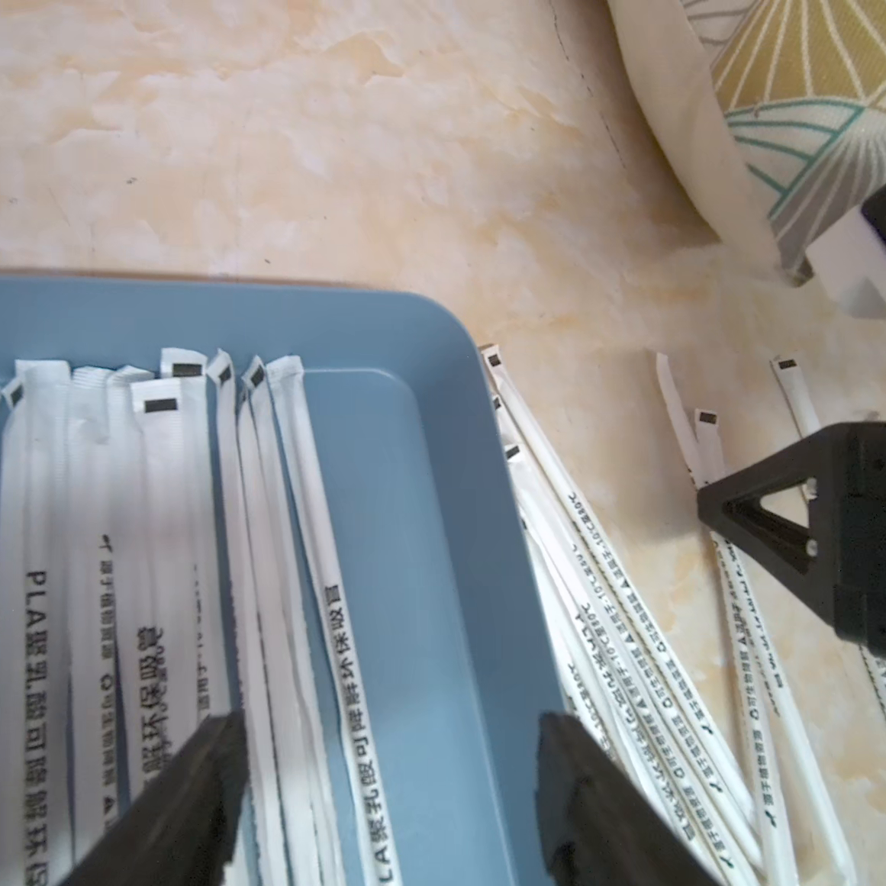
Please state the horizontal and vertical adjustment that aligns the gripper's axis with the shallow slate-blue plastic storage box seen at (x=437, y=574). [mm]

20 mm to the right / 38 mm down.

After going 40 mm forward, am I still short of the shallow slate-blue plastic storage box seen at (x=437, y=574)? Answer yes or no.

Yes.

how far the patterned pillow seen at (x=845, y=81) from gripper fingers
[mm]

278 mm.

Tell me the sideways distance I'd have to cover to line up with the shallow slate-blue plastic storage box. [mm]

20 mm to the right.

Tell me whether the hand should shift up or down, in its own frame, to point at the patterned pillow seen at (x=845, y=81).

Up.

